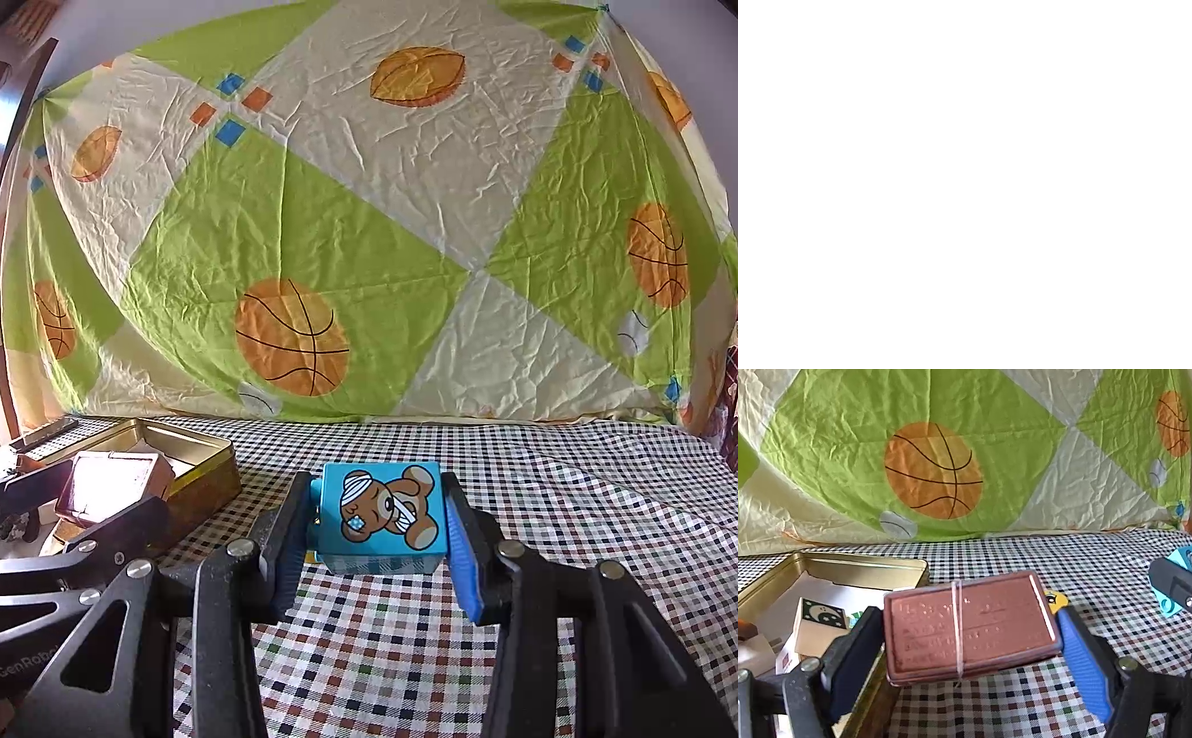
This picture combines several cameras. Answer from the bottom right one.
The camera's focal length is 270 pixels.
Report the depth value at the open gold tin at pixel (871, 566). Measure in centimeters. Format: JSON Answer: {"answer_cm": 31.0}
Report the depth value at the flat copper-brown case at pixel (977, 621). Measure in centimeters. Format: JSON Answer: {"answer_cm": 10.6}
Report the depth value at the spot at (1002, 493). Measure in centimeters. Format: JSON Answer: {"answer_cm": 43.0}
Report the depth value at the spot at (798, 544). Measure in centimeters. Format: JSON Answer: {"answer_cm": 43.1}
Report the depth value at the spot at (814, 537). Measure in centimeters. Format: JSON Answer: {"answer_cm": 43.3}
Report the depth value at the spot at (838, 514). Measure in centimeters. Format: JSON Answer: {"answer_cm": 41.9}
